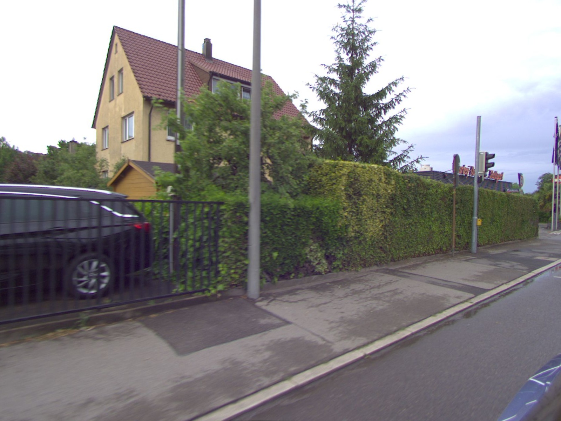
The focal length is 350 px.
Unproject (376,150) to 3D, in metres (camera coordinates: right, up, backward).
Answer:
(3.39, 2.06, -12.57)

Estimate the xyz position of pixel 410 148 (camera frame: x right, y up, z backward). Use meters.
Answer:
(5.08, 2.33, -13.95)

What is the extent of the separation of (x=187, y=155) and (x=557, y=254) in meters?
11.9

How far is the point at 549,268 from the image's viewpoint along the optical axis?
904 centimetres

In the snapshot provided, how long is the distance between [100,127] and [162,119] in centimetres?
2063

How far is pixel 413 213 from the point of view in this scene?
8709 millimetres

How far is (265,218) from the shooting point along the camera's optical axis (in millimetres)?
5410

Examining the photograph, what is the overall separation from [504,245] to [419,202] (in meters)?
6.86

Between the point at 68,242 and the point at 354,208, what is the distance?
500 cm

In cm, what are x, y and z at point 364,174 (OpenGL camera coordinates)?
(167, 69, -707)

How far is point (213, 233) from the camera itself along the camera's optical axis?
5260 mm

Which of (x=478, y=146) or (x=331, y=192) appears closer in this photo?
(x=331, y=192)

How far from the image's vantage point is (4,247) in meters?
3.87

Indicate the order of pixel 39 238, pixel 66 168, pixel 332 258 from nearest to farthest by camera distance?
pixel 39 238 → pixel 332 258 → pixel 66 168

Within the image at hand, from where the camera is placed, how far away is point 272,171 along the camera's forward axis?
631 cm

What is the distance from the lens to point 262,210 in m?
5.35

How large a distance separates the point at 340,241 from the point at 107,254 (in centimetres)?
418

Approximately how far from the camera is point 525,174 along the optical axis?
1891 centimetres

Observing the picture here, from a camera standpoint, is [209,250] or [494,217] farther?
[494,217]

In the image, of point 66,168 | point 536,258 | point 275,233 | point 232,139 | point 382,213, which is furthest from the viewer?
point 66,168

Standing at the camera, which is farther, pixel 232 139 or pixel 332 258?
pixel 332 258

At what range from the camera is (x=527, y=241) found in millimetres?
15330

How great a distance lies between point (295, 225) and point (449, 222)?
644cm
